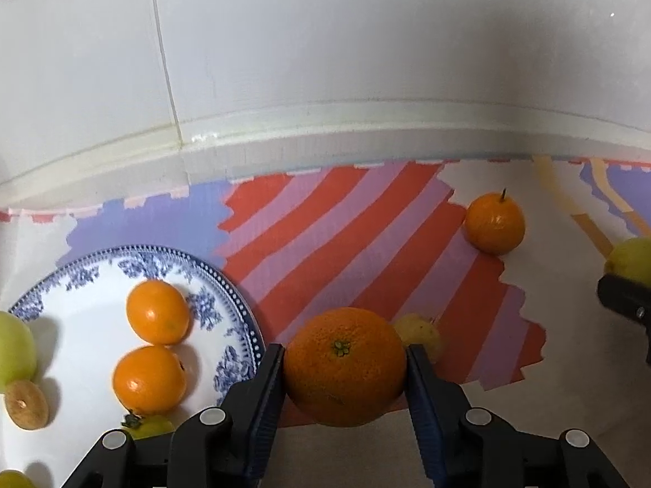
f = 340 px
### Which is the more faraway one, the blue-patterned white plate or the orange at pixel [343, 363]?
The blue-patterned white plate

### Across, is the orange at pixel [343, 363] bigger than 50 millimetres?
No

